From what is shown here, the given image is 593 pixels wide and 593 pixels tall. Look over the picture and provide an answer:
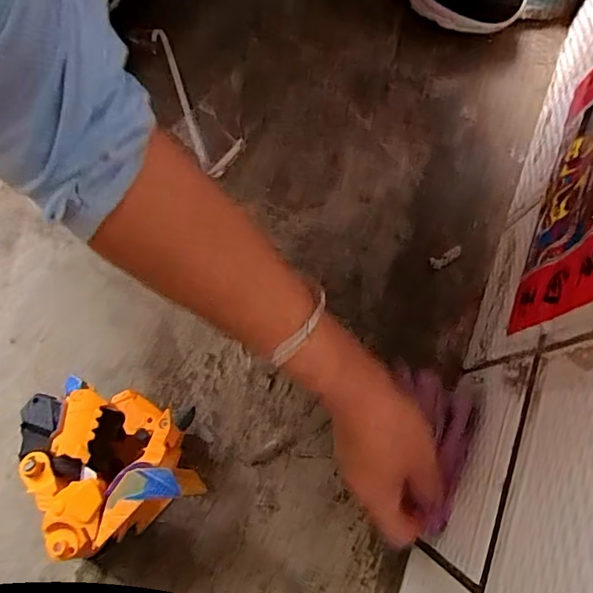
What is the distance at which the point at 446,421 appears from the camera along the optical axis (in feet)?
1.093

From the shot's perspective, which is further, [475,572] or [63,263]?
[63,263]

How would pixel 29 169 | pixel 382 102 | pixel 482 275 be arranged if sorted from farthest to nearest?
1. pixel 382 102
2. pixel 482 275
3. pixel 29 169

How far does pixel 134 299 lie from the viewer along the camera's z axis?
44.3 centimetres

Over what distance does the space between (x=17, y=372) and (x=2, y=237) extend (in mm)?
130

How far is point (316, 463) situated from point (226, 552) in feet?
0.324

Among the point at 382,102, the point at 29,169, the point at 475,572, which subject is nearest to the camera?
the point at 29,169

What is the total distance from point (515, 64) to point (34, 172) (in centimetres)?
48.7

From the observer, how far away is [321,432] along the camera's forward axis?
1.357 ft

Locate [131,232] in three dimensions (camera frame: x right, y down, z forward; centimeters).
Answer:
(-8.0, -3.1, 23.8)

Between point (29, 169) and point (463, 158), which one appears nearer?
point (29, 169)

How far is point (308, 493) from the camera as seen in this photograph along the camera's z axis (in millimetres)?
402

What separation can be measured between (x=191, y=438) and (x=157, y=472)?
0.243 feet

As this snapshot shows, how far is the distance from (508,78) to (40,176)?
1.547ft

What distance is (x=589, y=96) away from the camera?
0.374 meters

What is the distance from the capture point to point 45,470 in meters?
0.354

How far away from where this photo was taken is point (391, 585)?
384mm

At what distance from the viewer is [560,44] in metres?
0.519

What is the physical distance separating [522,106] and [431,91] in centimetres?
9.2

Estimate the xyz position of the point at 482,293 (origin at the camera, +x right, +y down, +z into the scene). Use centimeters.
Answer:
(16.8, -0.3, 44.3)

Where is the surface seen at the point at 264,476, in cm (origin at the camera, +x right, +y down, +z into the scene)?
(-2.7, 14.8, 40.5)

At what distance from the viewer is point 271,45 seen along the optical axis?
51.8 centimetres

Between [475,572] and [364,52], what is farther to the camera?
[364,52]
